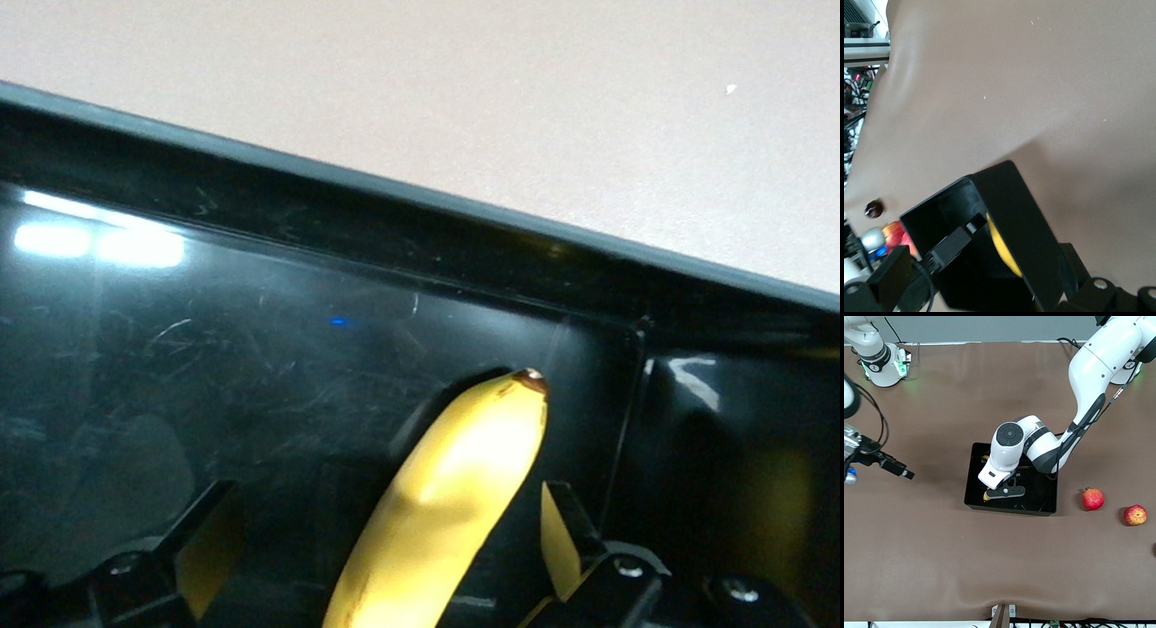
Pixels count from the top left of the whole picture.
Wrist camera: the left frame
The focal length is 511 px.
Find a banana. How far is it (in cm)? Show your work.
Position in the image: (453, 502)
Edges: (394, 477), (489, 535)
Size in pixels = √((489 − 394)² + (535 − 477)²) = 111 px
Real size ≈ 3.7 cm
Distance from the camera = focal length × real size / size in pixels = 511 × 3.7 / 111 = 17.0 cm
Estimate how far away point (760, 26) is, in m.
0.214
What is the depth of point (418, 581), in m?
0.164
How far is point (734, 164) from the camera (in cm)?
21.4
